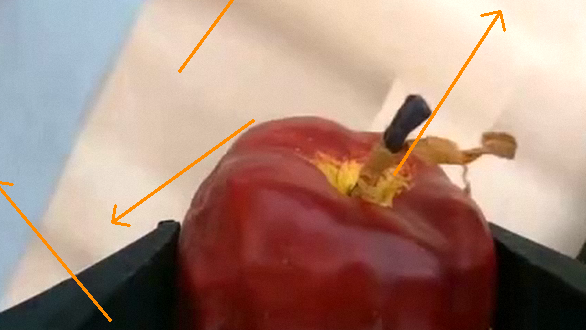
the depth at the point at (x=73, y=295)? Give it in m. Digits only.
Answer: 0.068
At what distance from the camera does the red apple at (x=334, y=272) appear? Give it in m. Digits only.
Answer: 0.073
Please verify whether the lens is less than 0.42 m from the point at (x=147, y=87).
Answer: yes
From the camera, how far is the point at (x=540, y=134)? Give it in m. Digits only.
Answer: 0.209
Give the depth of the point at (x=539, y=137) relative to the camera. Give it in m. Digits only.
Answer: 0.209
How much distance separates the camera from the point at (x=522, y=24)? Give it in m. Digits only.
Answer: 0.209
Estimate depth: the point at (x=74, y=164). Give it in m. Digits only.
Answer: 0.197
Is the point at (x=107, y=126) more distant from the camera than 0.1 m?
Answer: yes
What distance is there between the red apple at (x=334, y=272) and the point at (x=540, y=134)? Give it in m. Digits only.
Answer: 0.177
